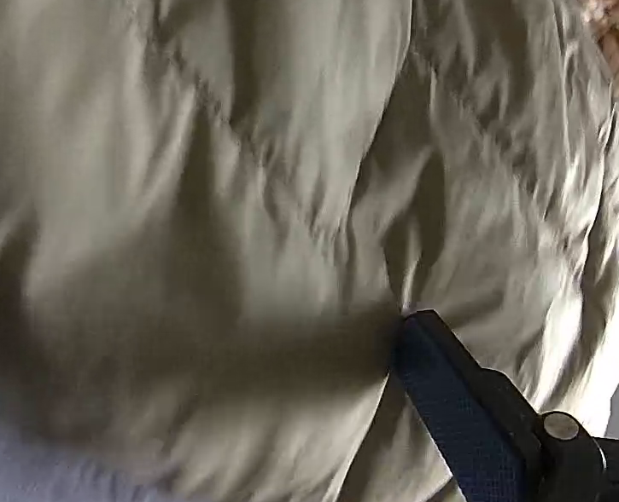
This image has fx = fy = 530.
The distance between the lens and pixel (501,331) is 139 millimetres.
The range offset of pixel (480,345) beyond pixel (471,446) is 51 millimetres.
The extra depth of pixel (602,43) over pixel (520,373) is 383 millimetres.
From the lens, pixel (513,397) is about 83 millimetres away.
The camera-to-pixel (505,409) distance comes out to 81 millimetres.
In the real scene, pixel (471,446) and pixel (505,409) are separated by 9 millimetres, point to point.
